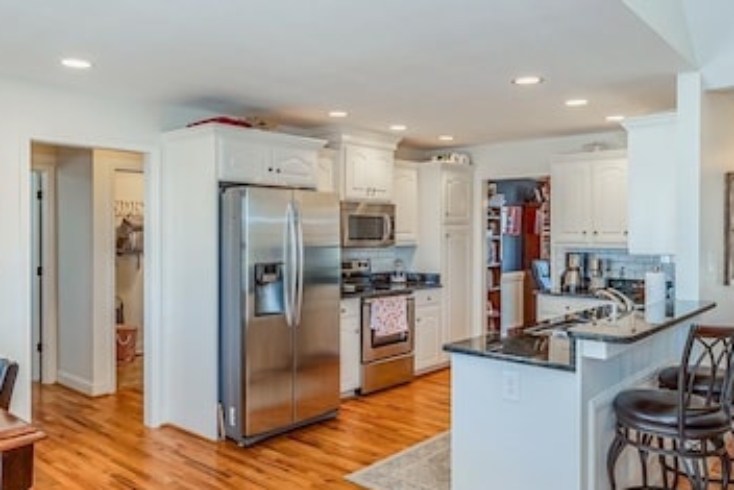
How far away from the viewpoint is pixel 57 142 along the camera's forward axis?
163 inches

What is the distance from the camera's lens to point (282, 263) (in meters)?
4.36

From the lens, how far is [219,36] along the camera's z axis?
3016 millimetres

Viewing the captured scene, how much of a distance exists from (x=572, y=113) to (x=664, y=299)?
1.78 m

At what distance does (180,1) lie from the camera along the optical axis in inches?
102

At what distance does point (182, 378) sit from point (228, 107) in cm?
201

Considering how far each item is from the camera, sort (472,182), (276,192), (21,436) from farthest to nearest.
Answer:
1. (472,182)
2. (276,192)
3. (21,436)

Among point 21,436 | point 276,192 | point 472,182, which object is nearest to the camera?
point 21,436

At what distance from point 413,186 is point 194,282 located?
2677mm

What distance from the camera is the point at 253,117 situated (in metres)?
4.99

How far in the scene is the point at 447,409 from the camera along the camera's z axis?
16.3ft

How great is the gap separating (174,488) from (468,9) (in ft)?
9.49

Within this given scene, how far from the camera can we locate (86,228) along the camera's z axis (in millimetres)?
5400

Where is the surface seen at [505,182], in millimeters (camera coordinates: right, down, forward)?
(1646, -736, 7308)

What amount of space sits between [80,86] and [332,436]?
2809 millimetres

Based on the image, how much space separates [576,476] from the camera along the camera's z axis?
243cm

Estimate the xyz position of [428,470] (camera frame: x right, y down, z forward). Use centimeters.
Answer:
(37, 132, 367)

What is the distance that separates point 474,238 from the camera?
6.70m

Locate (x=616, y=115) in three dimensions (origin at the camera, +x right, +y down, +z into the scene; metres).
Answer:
(1.99, -1.03, 4.90)

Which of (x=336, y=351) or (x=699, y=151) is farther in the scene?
(x=336, y=351)

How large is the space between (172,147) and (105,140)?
45 cm

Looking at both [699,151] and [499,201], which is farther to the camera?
[499,201]

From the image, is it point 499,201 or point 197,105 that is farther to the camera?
point 499,201
